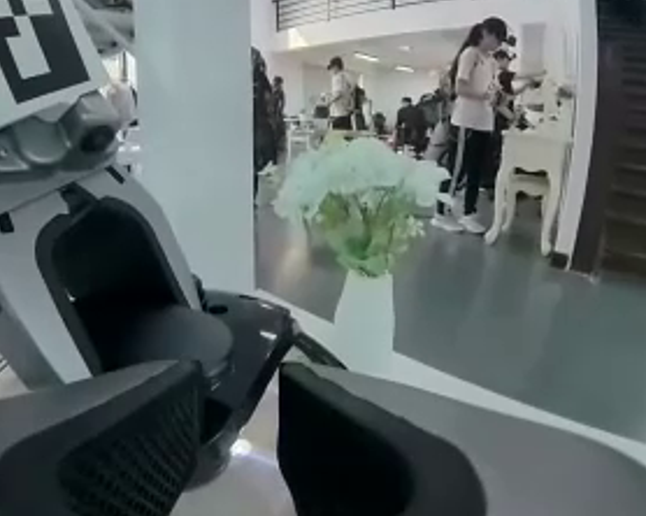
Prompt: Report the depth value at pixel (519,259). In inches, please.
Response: 88.8 in

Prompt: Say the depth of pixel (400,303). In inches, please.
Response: 74.3 in

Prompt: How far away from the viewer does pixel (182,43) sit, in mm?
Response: 688 mm

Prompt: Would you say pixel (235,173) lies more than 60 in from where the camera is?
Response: no

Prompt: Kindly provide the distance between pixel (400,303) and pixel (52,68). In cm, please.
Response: 188.7 cm

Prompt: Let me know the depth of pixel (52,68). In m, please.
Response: 0.095 m

